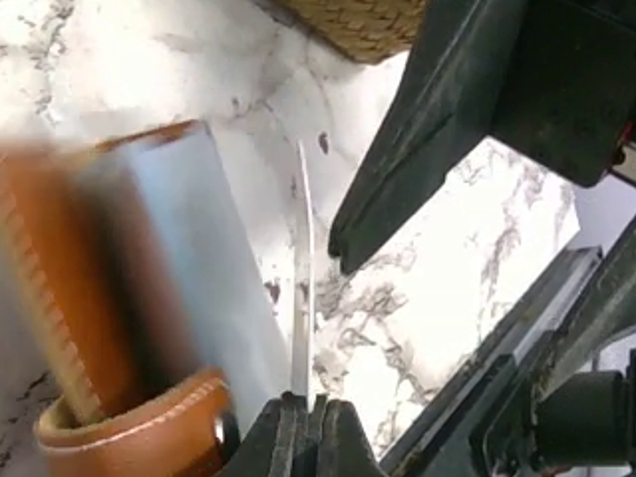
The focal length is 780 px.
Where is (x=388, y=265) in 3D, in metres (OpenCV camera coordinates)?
(0.034, 0.013, 0.375)

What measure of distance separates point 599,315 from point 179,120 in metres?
0.149

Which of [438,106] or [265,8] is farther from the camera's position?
[265,8]

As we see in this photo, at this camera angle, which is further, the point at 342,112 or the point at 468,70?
the point at 342,112

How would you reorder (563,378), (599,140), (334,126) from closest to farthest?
(563,378) < (599,140) < (334,126)

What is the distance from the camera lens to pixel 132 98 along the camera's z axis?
0.785 feet

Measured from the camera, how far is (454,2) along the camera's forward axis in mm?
195

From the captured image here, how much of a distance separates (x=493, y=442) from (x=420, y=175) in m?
0.278

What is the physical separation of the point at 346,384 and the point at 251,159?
0.337ft

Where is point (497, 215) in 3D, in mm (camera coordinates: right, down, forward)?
(123, -15, 533)

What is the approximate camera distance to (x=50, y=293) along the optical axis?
0.388 feet

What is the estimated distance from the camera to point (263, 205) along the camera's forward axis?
0.953 ft

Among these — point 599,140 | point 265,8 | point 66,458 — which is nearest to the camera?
point 66,458

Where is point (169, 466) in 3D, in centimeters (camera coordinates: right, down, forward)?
(-2.1, 3.3, 11.0)

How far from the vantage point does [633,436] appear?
0.449m

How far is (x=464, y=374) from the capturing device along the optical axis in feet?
1.437

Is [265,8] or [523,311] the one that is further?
[523,311]

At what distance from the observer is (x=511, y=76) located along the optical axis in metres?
0.232

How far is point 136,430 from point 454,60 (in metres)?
0.126

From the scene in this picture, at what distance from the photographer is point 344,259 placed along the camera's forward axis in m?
0.201

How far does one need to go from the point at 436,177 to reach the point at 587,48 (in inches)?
2.08

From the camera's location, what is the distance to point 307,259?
30.5cm
